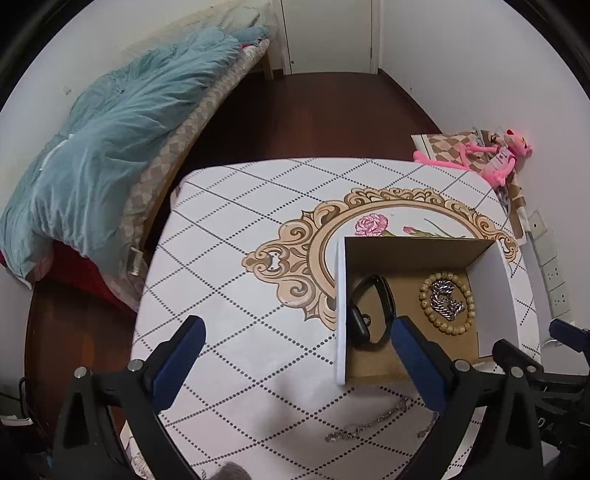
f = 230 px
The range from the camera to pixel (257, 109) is 55 in.
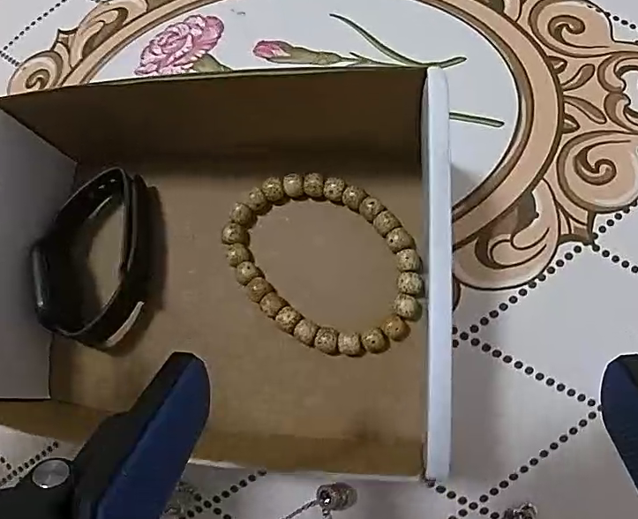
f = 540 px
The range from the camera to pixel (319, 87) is 7 in.
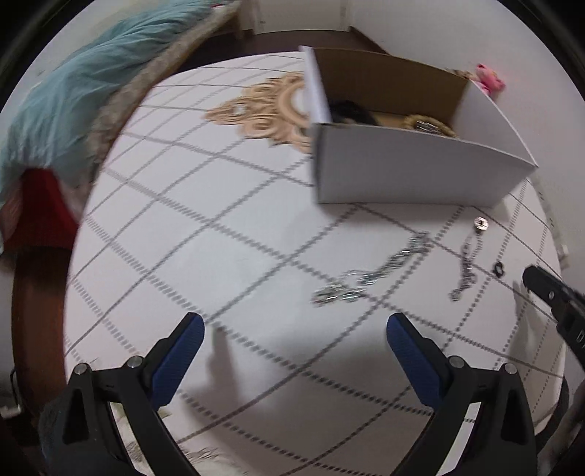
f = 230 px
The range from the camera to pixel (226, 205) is 6 in.
